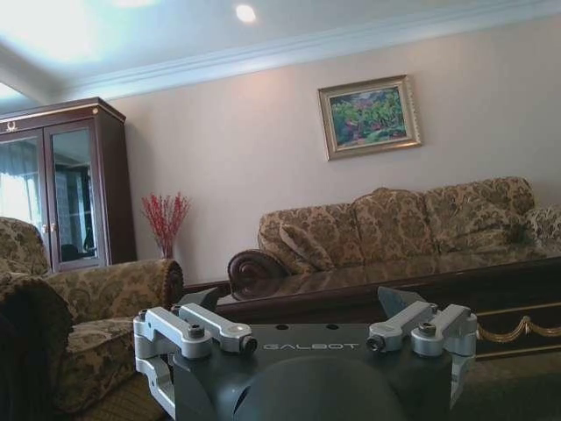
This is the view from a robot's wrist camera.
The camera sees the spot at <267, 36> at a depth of 285 cm.
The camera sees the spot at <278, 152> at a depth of 286 cm.
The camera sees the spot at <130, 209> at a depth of 286 cm.
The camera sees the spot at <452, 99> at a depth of 277 cm.
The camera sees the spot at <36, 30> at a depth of 241 cm.
